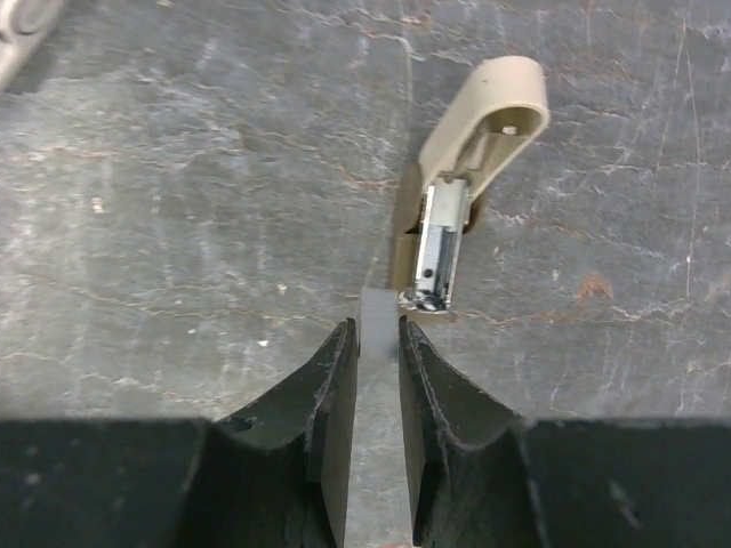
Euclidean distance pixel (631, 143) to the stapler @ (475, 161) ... 104 millimetres
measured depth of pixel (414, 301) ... 196 millimetres
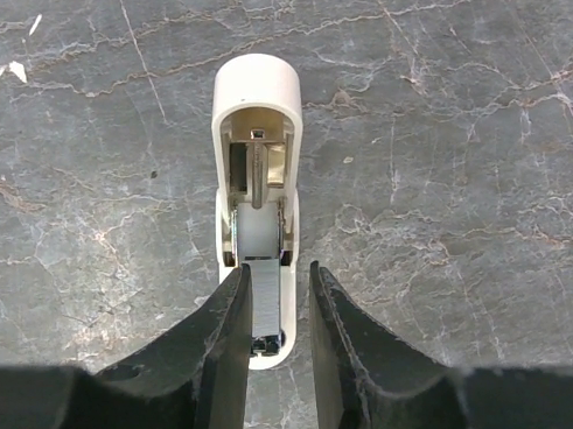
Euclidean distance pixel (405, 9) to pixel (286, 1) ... 44 millimetres
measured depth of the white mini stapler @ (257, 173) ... 145 millimetres
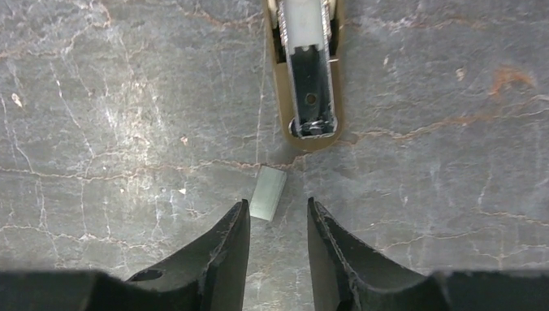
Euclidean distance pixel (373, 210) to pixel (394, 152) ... 30 millimetres
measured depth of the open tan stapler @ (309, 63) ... 128 millimetres
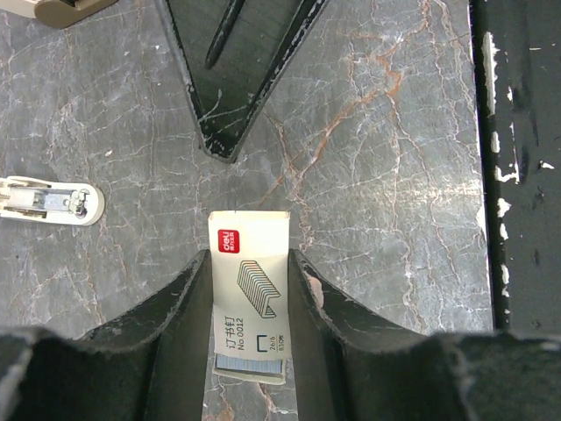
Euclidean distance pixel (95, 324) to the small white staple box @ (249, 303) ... 145 millimetres
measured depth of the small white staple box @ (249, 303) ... 138 millimetres
